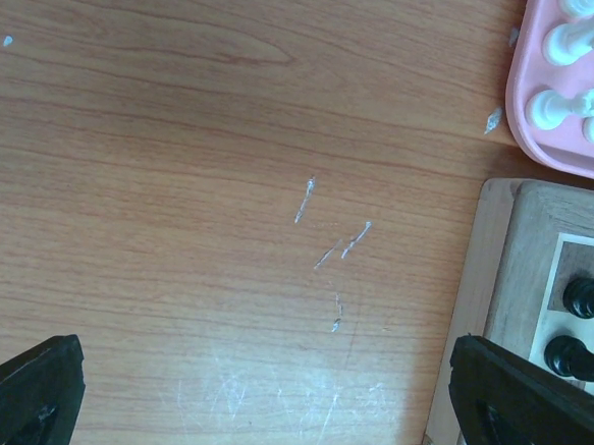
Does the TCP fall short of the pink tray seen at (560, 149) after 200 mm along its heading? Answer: Nope
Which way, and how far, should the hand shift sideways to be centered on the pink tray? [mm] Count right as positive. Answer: 140
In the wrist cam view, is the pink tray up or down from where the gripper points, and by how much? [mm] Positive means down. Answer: -22
